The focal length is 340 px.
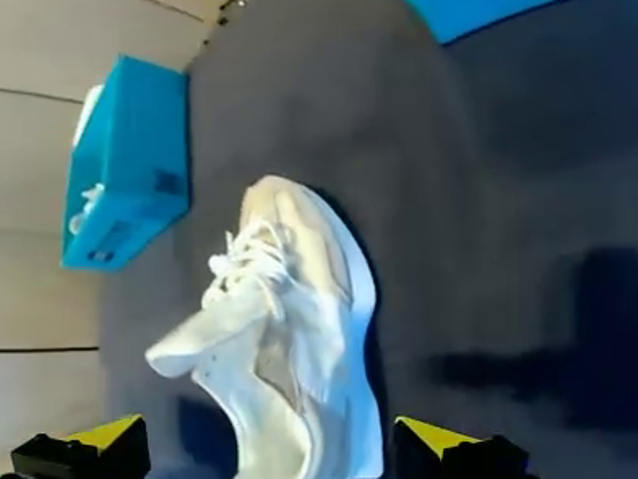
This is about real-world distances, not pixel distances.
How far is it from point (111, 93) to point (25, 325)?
1.30 m

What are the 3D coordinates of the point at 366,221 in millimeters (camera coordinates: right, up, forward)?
(41, 16, 299)

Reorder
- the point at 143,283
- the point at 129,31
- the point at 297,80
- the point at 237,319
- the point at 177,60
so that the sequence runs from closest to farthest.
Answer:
the point at 237,319, the point at 297,80, the point at 143,283, the point at 129,31, the point at 177,60

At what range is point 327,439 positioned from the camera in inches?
7.96

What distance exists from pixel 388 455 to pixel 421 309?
128 mm

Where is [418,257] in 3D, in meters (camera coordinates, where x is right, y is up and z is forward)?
(0.078, -0.012, 0.263)

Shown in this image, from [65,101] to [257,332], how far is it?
6.843ft

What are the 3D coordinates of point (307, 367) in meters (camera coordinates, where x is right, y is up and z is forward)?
(-0.006, -0.084, 0.215)

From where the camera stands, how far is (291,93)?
15.05 inches

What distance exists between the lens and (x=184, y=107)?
1.804ft

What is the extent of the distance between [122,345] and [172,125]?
490 mm

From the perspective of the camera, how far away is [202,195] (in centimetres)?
47.9

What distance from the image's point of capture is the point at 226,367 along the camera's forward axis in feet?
0.80

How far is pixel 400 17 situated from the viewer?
296 mm

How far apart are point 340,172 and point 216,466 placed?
1.363 feet

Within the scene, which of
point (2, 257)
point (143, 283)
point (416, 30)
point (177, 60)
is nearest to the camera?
point (416, 30)

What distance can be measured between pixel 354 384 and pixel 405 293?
0.08m

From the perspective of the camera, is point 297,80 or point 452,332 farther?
point 297,80

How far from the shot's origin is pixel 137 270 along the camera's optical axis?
61.3 cm

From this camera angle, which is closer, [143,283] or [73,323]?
[143,283]

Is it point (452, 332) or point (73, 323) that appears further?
point (73, 323)

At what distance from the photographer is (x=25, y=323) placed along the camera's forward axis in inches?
44.39

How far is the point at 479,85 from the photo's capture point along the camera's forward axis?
242 millimetres
